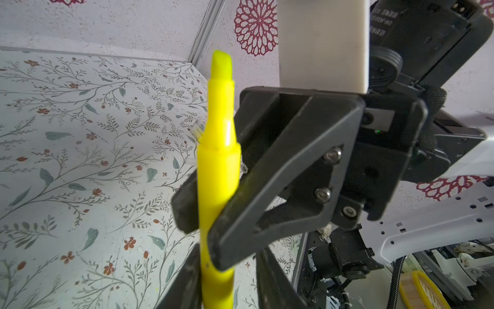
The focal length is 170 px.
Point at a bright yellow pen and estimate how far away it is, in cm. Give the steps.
Position in the image: (218, 148)
Endpoints: (197, 179), (238, 180)
Size in pixels = √((238 − 197)² + (180 − 179)²) = 41 px
Actual size ≈ 1.5 cm
Depth = focal length × actual size ÷ size in pixels = 170 × 1.5 ÷ 41 = 6.2 cm
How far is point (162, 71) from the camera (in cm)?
56.1
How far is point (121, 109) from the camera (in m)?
0.39
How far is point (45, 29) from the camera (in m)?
0.38
